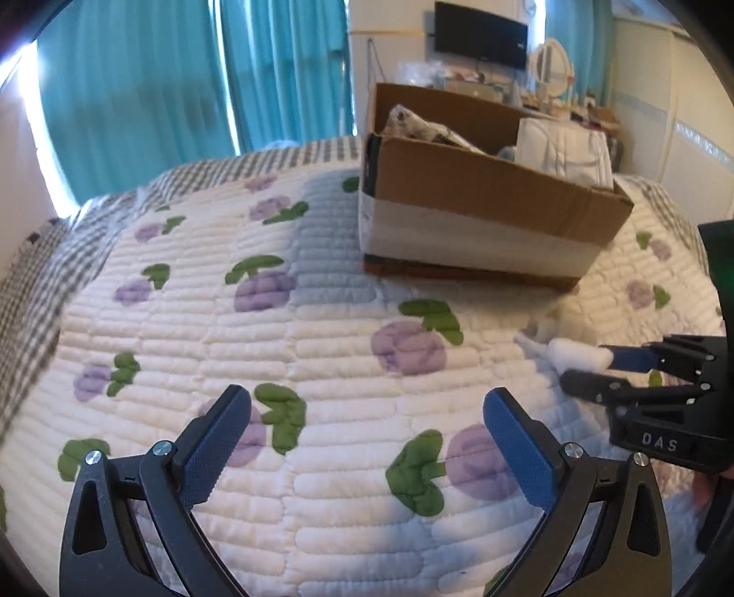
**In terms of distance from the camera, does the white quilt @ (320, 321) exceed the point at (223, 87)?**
no

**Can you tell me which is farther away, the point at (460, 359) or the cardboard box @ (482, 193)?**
the point at (460, 359)

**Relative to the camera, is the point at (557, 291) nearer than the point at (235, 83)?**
yes

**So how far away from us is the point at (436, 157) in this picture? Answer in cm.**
13.5 cm

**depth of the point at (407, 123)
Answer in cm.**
16.7 cm

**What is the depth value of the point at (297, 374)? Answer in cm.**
16.8 cm

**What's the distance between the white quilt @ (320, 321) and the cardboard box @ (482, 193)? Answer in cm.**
13.4 cm

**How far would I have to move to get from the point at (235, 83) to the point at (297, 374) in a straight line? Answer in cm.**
221.7 cm

